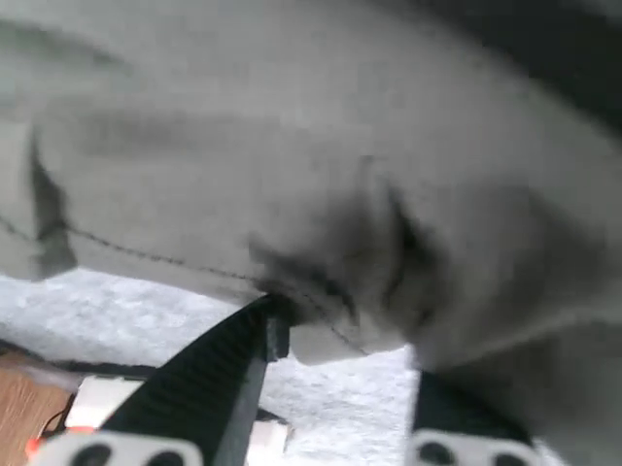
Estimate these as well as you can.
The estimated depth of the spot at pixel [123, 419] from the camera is 0.079 meters.
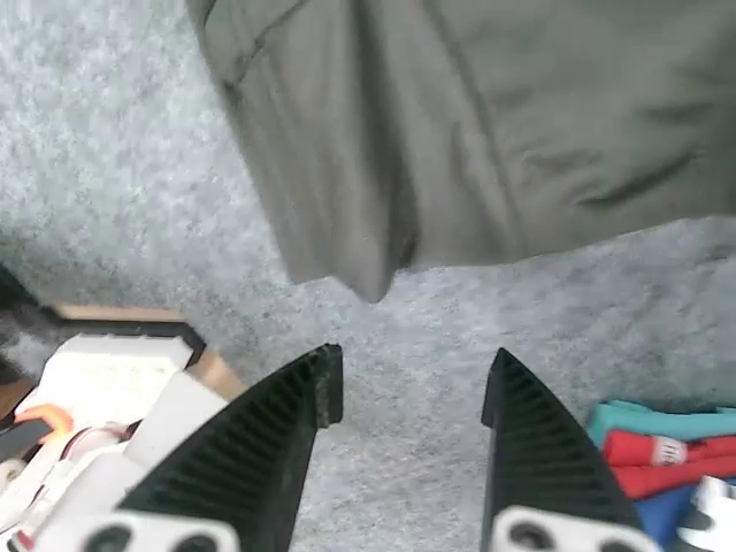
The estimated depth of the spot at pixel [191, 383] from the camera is 0.223 meters.
